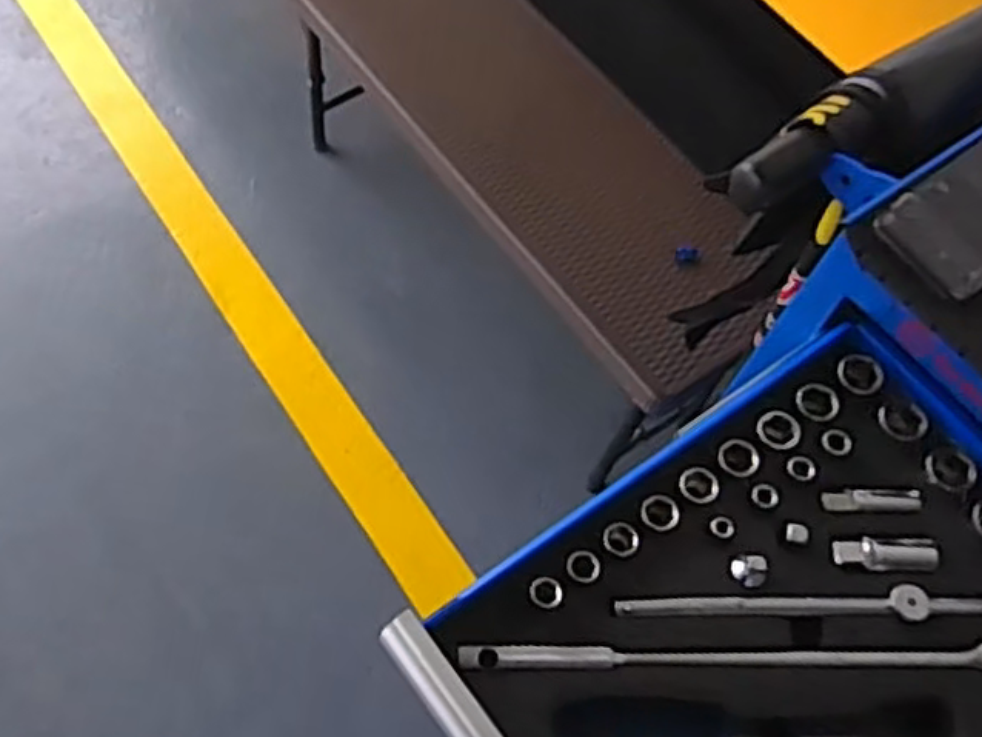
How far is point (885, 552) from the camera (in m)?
0.606
